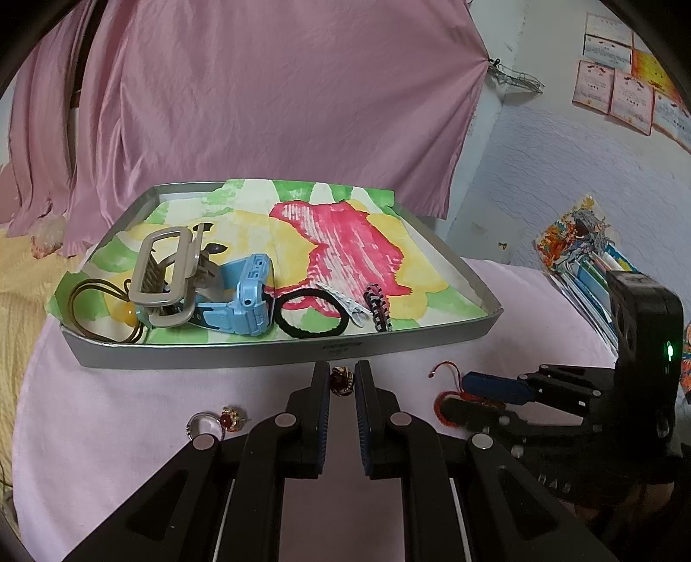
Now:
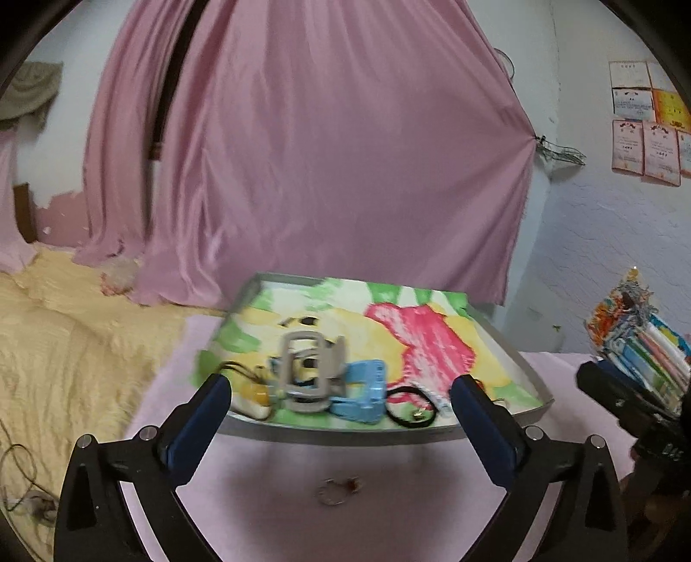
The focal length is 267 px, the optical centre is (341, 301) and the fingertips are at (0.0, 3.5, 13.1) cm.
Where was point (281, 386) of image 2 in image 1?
[131, 295]
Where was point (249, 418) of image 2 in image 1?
[107, 341]
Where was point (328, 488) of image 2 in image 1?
[198, 423]
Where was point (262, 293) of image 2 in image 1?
[158, 207]
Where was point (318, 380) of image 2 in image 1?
[172, 281]
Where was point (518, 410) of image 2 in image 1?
[455, 319]
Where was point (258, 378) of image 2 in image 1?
[125, 294]
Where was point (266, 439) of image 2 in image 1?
[140, 368]
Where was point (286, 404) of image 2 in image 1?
[151, 320]
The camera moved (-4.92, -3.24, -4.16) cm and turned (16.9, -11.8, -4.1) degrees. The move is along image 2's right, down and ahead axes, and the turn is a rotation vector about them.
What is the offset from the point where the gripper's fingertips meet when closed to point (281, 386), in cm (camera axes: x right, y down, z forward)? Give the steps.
Same point in image 1: (131, 295)
Lens distortion: too large to triangulate
Depth by eye: about 17.3 cm
Right of the camera: about -4.1 cm
Down from the camera: about 5.8 cm
From the fingertips = (right, down, depth) - fingertips = (-4.1, 5.8, 17.3) - (0.0, 3.5, 13.1) = (-4.1, 2.3, 4.2) cm
Between the fingers? no
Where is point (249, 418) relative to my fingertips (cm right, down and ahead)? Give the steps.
Same point in image 1: (107, 341)
Lens distortion: too large to triangulate
Depth by eye: about 15.7 cm
Right of the camera: about -6.1 cm
Down from the camera: about 7.8 cm
From the fingertips = (right, down, depth) - fingertips = (-6.1, 7.8, 15.7) - (0.0, 3.5, 13.1) = (-6.1, 4.3, 2.6) cm
Between the fingers? no
